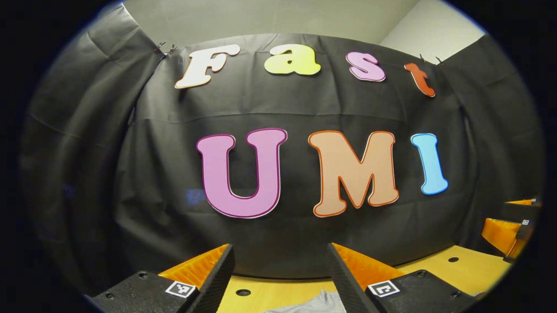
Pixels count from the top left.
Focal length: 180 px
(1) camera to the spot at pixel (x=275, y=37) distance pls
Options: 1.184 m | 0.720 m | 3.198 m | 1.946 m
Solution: 0.720 m
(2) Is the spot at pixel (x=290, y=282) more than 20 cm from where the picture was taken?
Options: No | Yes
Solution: Yes
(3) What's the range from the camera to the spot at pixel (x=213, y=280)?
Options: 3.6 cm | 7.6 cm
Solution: 7.6 cm
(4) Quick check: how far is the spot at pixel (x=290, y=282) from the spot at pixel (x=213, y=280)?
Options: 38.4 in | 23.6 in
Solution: 23.6 in
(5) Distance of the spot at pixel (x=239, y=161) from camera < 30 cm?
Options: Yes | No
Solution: No
